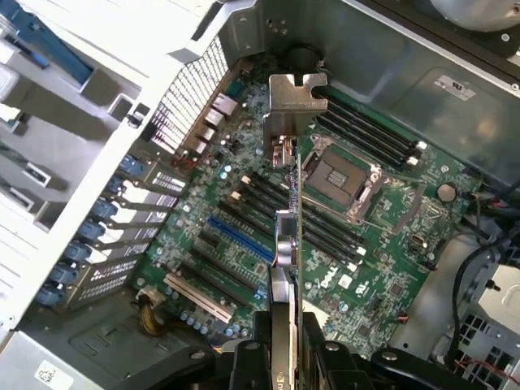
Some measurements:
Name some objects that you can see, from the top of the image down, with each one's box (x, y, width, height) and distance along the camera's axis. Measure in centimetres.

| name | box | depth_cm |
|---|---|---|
| black cable | [282, 41, 42, 19] | 34.0 |
| black cable | [483, 179, 37, 26] | 31.5 |
| black cable | [482, 207, 38, 13] | 34.8 |
| black cable | [461, 216, 31, 25] | 35.7 |

